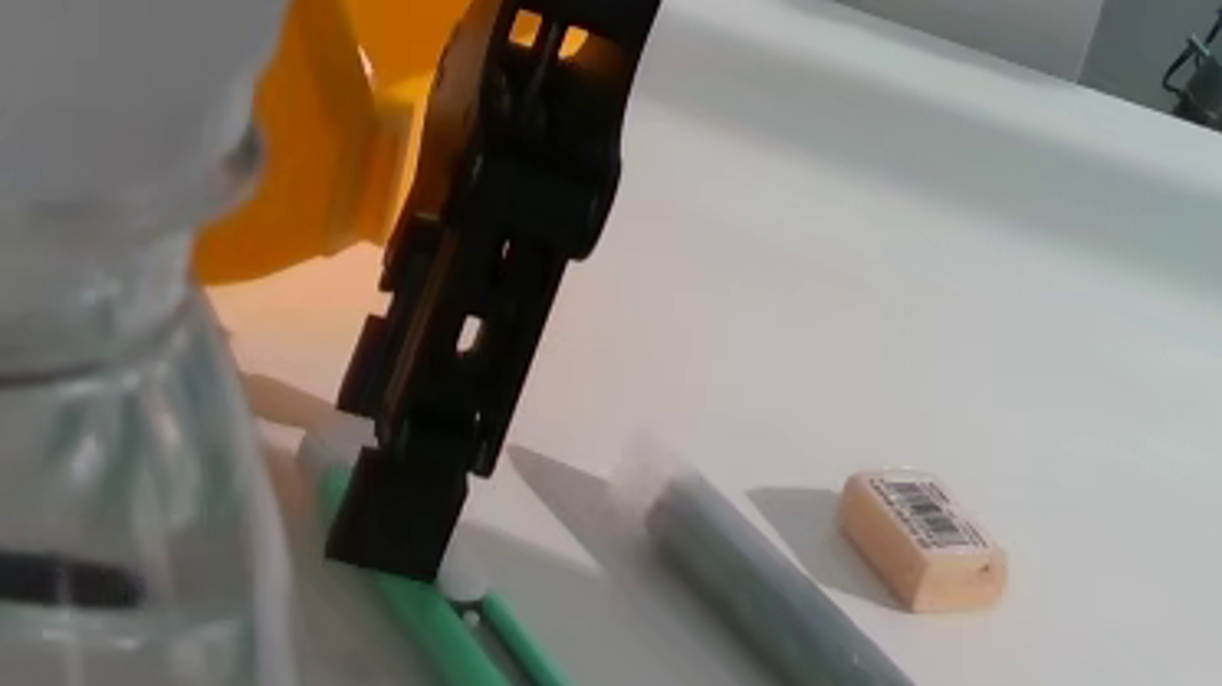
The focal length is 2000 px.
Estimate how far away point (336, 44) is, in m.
0.395
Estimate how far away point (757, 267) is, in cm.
53.0
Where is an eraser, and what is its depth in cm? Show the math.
Position in the image: (901, 516)
Opposite edges: (860, 474), (980, 609)
Apparent size = sqrt((980 - 860)**2 + (609 - 474)**2) = 181 px
Real size ~ 3.6 cm
Depth = focal length * real size / apparent size = 2000 * 3.6 / 181 = 39.8 cm
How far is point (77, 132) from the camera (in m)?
0.091
